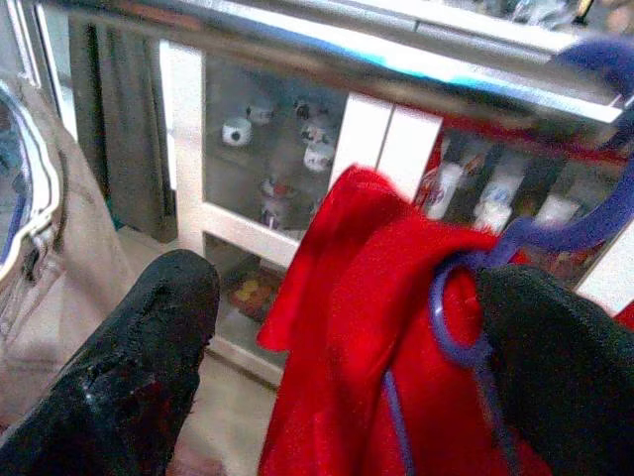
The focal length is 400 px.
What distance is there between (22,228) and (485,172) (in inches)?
24.12

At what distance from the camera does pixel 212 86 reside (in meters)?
0.651

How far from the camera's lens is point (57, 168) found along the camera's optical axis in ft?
0.701

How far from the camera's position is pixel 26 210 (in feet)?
0.626

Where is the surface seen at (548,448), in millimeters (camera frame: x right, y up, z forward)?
(42, -39, 72)

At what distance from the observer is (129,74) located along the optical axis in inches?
39.19

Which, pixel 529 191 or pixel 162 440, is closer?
pixel 162 440

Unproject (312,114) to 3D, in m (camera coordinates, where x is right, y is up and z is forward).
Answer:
(-0.008, 0.232, 0.789)

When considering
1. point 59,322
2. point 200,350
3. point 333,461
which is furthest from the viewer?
point 59,322

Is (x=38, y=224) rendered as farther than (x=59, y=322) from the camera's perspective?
No

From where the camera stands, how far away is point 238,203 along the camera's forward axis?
0.813 metres

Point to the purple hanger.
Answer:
(475, 338)

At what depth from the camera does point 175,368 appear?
71mm

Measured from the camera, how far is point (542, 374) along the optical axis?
7.5 cm

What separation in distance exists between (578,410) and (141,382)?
7.1 cm

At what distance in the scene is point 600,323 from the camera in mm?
68

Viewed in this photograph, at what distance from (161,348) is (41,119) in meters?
0.223

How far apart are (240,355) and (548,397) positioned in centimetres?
95.0
